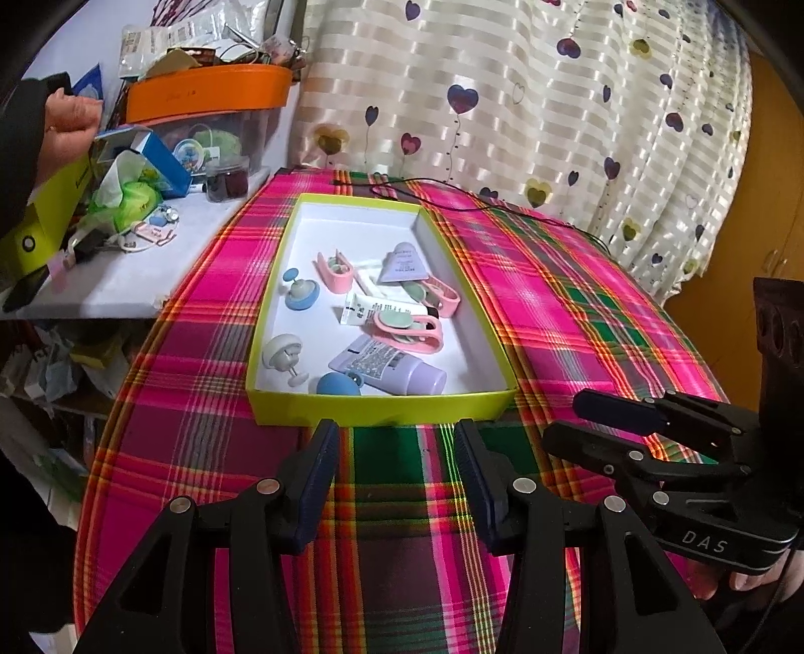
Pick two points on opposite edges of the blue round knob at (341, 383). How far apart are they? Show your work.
True size: about 2.1 cm
Edge pixels: (317, 383), (357, 384)
Size in the image = sqrt((357 - 317)^2 + (384 - 383)^2) = 40 px
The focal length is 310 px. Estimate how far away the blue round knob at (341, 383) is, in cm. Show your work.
Depth = focal length * true size / size in the image = 310 * 2.1 / 40 = 16.3 cm
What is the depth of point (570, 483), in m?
0.17
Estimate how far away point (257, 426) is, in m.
0.16
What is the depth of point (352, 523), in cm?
13.3
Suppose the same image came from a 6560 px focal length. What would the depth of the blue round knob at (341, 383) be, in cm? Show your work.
Depth = focal length * true size / size in the image = 6560 * 2.1 / 40 = 344.4 cm
